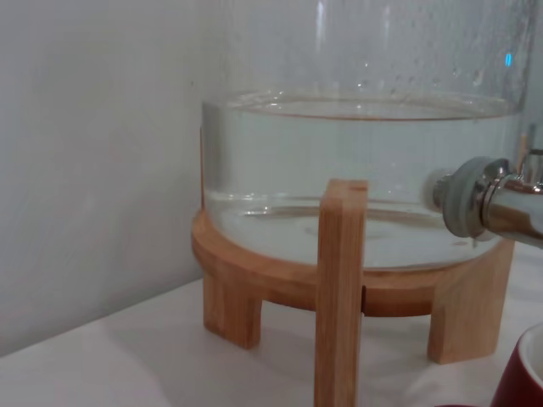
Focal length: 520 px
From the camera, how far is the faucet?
188 mm
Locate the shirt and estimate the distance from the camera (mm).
This photo doesn't show any shirt.
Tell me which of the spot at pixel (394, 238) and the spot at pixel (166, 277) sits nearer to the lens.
the spot at pixel (394, 238)
